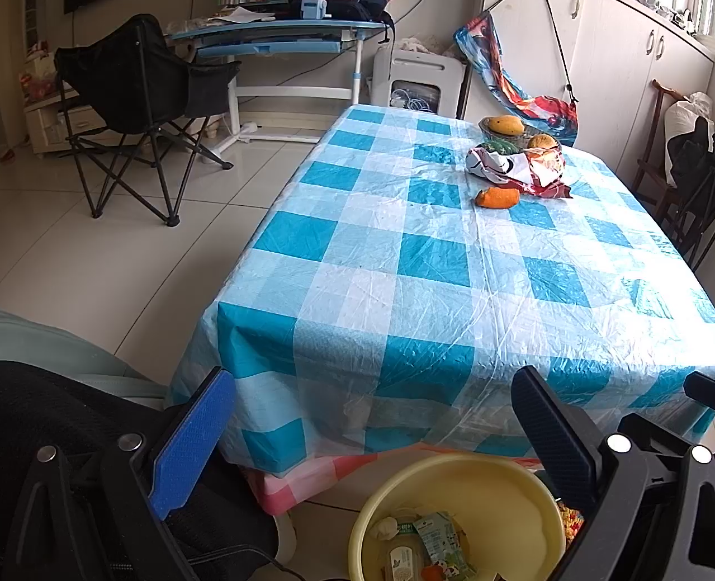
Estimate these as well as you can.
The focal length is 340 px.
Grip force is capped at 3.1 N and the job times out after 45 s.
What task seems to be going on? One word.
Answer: Tidying
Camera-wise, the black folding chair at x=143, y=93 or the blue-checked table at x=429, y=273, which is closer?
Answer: blue-checked table
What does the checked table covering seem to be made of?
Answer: It seems to be made of thin, shiny plastic.
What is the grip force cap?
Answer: 3.1 N
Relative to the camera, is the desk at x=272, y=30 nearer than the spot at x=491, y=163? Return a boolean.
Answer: False
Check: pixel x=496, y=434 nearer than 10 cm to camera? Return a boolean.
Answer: False
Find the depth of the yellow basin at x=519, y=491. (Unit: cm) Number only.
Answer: 30.4
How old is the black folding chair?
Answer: Can't tell from a photo.
